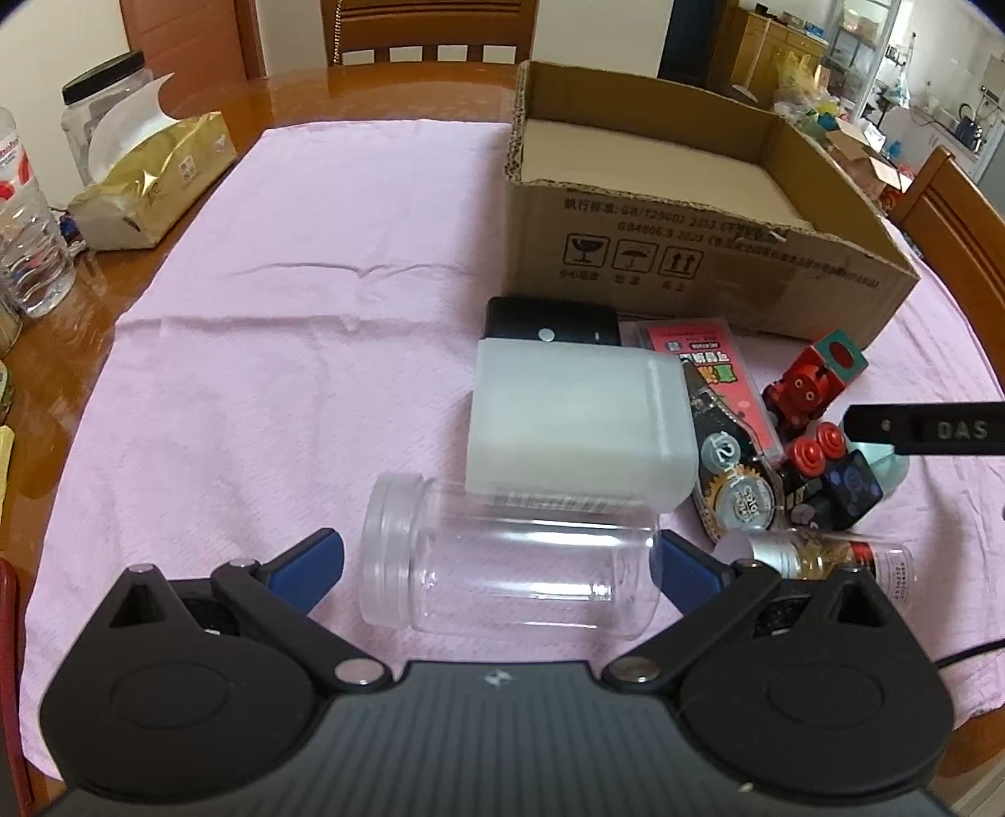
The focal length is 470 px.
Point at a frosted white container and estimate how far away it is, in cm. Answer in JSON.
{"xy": [581, 428], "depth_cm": 16.4}
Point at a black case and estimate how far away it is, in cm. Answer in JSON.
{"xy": [553, 324], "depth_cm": 23.0}
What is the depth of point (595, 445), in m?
0.162
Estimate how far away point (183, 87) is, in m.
1.074
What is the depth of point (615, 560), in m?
0.126
